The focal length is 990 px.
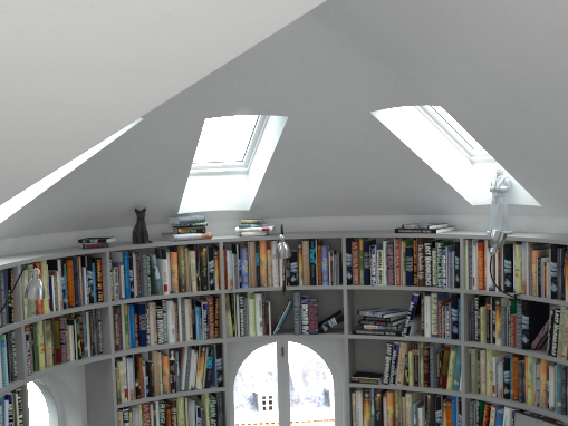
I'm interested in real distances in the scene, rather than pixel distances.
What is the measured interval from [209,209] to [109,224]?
2.60 ft

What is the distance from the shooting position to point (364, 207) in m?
7.72

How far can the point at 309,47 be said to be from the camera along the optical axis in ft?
19.9

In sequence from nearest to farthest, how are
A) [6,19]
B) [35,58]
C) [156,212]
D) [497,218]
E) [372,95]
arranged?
[6,19]
[35,58]
[372,95]
[497,218]
[156,212]

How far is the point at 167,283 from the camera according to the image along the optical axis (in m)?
7.34

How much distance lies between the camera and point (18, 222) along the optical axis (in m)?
6.49

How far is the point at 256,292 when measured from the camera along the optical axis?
7.73 m

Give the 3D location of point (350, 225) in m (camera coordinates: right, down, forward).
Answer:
(0.52, 0.10, 7.86)

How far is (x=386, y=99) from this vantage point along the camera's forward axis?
637 cm

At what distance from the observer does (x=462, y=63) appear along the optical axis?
17.3ft

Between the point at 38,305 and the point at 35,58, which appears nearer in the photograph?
the point at 35,58

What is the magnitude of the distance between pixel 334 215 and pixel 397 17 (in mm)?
2907

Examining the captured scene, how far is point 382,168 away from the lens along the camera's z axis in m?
7.17

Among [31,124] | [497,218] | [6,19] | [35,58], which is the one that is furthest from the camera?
[497,218]

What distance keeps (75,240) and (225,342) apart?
139cm

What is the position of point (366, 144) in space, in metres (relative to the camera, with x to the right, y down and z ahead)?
(0.56, -0.47, 6.92)

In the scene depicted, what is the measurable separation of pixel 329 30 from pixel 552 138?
1403mm

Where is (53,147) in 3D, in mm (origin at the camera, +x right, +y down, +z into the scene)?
(-913, -258, 3873)

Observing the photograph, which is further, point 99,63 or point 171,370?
point 171,370

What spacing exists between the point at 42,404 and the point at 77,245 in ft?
71.7

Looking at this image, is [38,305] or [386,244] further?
[386,244]

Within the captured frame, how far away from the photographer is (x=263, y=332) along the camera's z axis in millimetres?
7665

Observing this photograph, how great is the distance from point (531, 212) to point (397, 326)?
129 cm
